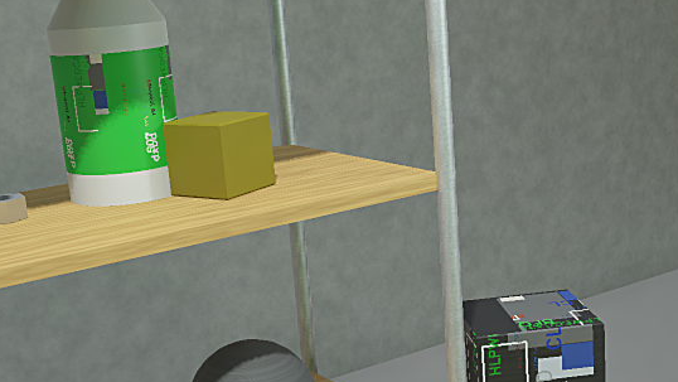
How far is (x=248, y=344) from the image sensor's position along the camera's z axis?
0.545 m

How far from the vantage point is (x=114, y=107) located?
510mm

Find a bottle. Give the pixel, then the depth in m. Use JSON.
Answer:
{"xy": [111, 81], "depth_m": 0.508}

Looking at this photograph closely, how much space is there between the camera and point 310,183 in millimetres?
535

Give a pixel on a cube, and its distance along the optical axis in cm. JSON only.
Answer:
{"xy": [219, 154], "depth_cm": 50.6}

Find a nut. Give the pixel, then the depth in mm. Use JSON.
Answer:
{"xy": [3, 208], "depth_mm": 497}

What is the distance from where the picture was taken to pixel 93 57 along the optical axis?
0.505 meters

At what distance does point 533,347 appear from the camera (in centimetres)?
59.1

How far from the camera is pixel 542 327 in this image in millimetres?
594
